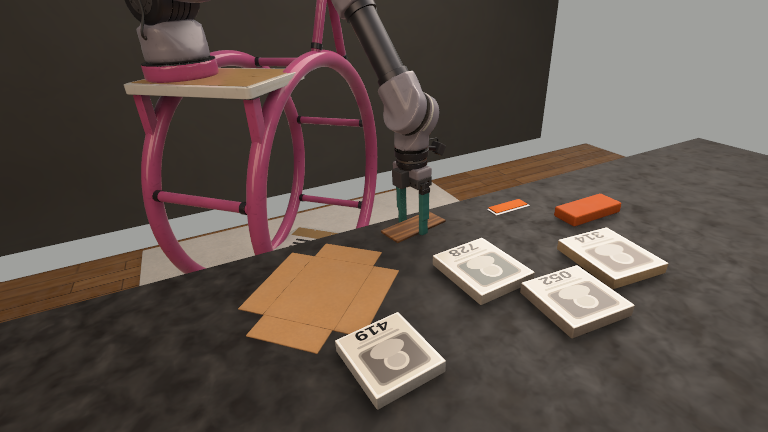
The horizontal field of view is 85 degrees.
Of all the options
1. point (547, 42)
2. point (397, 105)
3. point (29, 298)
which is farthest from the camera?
point (547, 42)

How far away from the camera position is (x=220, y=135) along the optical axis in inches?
99.49

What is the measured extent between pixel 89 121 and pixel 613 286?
8.335 ft

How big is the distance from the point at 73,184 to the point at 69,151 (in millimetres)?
187

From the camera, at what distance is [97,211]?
95.10 inches

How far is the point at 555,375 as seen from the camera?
56.4 cm

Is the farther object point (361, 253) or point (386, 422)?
point (361, 253)

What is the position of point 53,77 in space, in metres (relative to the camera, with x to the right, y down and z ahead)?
(-1.640, -0.687, 2.084)

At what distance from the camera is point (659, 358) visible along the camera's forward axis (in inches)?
22.85

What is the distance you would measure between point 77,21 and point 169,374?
2.20m

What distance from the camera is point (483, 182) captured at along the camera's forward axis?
287.3 cm

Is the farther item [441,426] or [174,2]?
[174,2]

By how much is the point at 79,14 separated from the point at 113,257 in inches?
47.80

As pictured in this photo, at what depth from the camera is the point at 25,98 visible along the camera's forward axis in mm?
2072

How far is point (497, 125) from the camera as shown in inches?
133.32

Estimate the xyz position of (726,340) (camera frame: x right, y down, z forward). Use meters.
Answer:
(0.492, 0.179, 0.603)

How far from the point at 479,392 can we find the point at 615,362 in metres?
0.20

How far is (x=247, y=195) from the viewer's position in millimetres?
1015

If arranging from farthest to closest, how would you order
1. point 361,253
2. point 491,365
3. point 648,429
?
1. point 361,253
2. point 491,365
3. point 648,429

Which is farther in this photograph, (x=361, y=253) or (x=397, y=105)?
(x=361, y=253)

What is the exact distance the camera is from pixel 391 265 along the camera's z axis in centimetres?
80.7

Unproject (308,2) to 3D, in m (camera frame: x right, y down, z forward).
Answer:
(-0.437, -1.235, 2.429)

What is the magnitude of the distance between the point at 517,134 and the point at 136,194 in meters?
2.83
